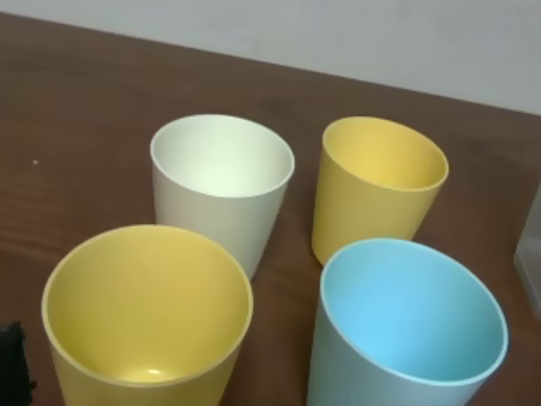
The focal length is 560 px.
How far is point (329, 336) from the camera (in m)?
0.222
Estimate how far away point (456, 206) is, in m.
0.438
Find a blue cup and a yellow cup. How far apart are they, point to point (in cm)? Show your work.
Blue cup: at (410, 331), depth ≈ 27.2 cm
Yellow cup: at (384, 165), depth ≈ 35.8 cm
Difference across the image ≈ 7.9 cm
Depth difference = 35.8 - 27.2 = 8.6 cm
Total distance = √(difference across the image² + depth difference²) = √(7.9² + 8.6²) = 11.7 cm
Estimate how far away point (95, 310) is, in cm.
23.7
